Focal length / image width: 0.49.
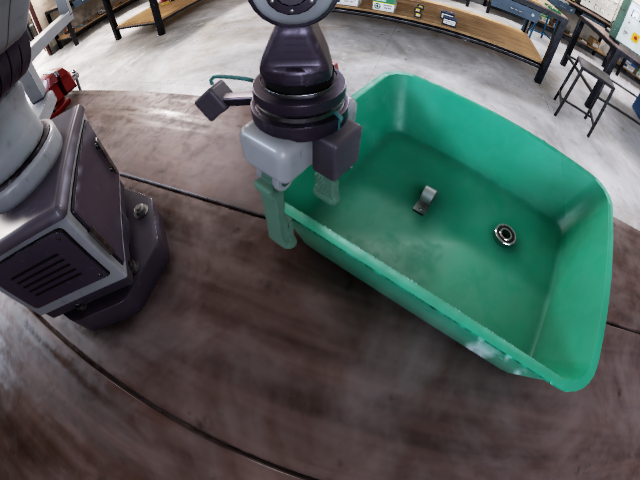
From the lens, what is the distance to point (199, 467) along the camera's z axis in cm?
28.0

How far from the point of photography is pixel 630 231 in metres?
0.460

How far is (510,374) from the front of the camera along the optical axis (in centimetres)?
33.7

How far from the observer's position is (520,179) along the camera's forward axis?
468 mm

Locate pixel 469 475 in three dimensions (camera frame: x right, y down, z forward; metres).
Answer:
(0.181, 0.285, 0.272)

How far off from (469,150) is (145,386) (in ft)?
2.061

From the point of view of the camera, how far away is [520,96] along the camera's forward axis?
7.069 feet

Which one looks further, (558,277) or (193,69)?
(193,69)

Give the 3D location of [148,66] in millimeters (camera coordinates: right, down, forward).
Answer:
(-1653, -1672, 2375)

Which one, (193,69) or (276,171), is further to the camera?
(193,69)

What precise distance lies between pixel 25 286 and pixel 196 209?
0.942 ft

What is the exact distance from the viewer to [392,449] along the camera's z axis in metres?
0.298

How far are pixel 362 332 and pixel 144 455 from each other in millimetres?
324

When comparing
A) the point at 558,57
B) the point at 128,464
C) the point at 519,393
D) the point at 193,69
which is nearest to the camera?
the point at 128,464

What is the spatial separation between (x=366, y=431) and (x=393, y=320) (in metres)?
0.143

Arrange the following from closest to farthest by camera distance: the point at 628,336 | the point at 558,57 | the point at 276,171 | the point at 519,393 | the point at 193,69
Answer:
the point at 276,171 < the point at 519,393 < the point at 628,336 < the point at 193,69 < the point at 558,57

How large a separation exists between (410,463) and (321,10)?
42.1cm

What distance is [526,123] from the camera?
6.348 feet

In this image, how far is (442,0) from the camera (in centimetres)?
372.1

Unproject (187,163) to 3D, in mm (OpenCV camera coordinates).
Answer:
(-242, -140, 526)

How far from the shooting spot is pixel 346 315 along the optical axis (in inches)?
15.19

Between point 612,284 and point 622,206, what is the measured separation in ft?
6.864
